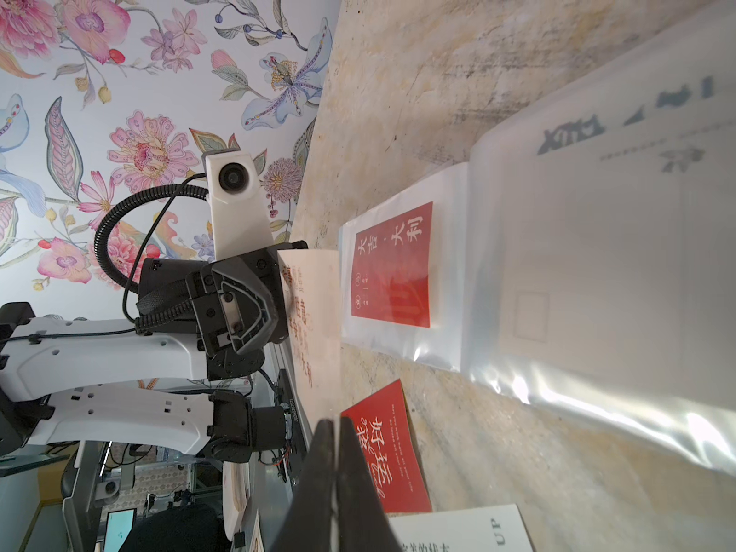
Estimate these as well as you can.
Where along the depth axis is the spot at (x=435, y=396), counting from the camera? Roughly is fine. The spot at (x=435, y=396) is at a depth of 25 cm.
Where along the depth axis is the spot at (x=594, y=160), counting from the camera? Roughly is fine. The spot at (x=594, y=160) is at a depth of 14 cm.
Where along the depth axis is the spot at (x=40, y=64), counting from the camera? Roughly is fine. The spot at (x=40, y=64) is at a depth of 42 cm.
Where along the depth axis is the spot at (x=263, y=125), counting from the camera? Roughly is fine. The spot at (x=263, y=125) is at a depth of 59 cm.
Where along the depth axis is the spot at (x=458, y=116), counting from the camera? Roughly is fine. The spot at (x=458, y=116) is at a depth of 26 cm.
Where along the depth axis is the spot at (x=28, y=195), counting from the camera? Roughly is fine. The spot at (x=28, y=195) is at a depth of 48 cm.
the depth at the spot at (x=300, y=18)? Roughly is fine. Along the camera's viewing axis, the spot at (x=300, y=18) is 54 cm out.
